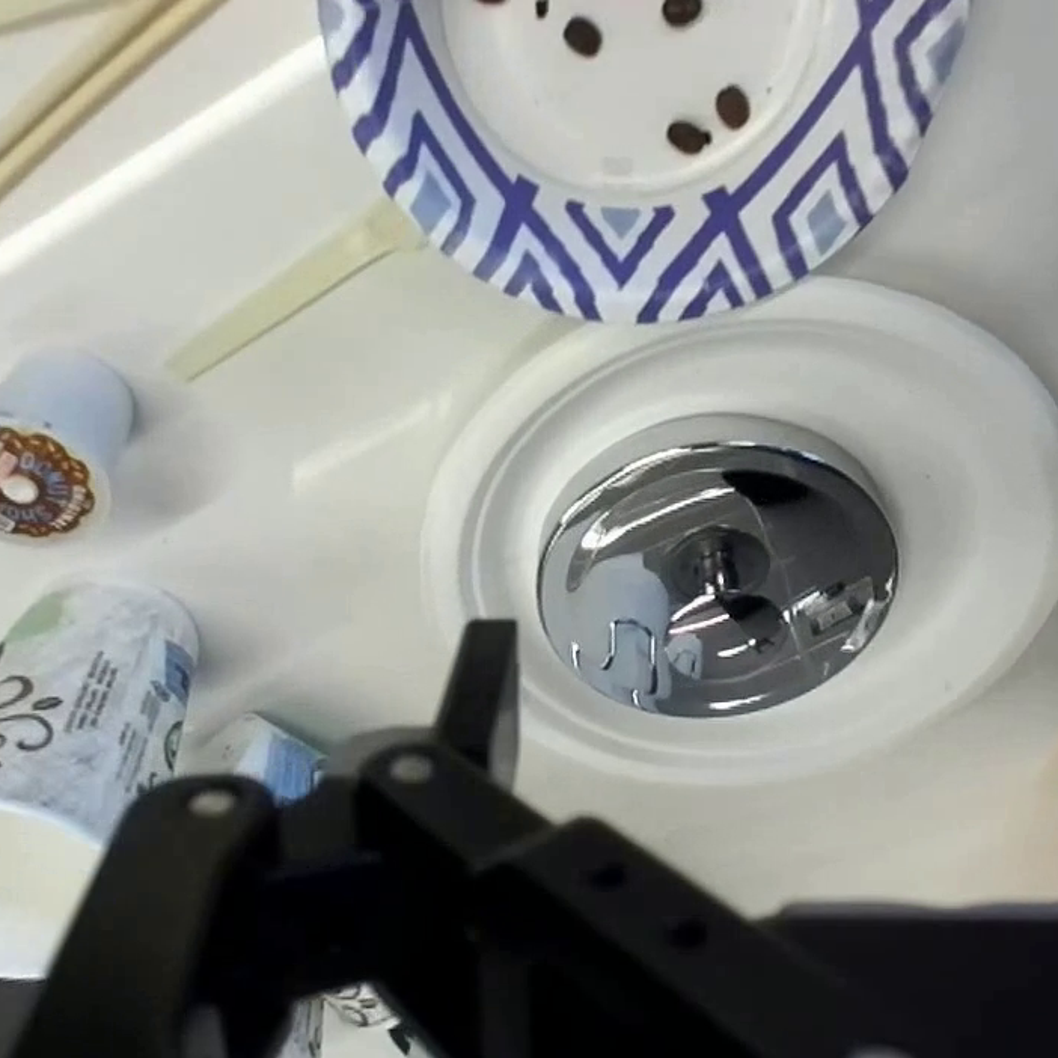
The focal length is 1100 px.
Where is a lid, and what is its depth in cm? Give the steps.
Position in the image: (719, 555)
Endpoints: (544, 549), (894, 586)
Size in pixels = √((894 - 544)² + (586 - 549)²) = 352 px
Physical size ≈ 12.5 cm
Depth = focal length · physical size / size in pixels = 1100 · 12.5 / 352 = 39.1 cm
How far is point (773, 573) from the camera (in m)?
0.395
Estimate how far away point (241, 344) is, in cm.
34.2
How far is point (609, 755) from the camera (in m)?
0.441
